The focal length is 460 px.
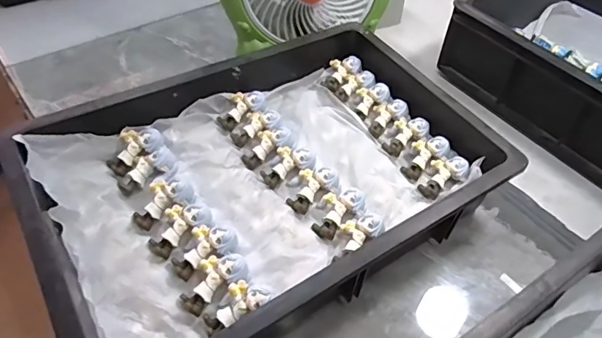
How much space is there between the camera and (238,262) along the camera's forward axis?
1.378ft

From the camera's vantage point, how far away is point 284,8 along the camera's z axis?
2.044 ft

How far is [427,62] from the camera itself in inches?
29.08

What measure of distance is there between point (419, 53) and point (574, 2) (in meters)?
0.345

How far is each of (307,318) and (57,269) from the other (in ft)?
0.724

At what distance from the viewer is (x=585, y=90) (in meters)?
0.522

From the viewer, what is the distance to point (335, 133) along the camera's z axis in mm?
564

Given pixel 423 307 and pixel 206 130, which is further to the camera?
pixel 206 130

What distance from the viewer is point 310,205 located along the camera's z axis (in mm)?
488

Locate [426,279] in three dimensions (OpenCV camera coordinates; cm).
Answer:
(13.3, 11.6, 47.3)

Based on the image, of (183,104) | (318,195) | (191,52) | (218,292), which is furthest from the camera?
(191,52)

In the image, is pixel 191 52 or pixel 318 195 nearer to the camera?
pixel 318 195

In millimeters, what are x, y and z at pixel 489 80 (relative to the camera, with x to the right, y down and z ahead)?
(273, -128, 636)

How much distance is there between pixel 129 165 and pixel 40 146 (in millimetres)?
87

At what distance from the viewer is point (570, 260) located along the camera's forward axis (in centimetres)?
38.5

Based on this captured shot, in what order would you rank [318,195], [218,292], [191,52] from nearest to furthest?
[218,292]
[318,195]
[191,52]

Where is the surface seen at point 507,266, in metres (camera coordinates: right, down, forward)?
(0.225, 0.106, 0.483)

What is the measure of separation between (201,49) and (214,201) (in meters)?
0.368

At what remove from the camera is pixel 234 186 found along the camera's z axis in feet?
1.672

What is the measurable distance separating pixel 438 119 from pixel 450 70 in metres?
0.194

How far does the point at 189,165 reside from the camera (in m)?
0.522

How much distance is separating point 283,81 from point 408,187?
223 mm
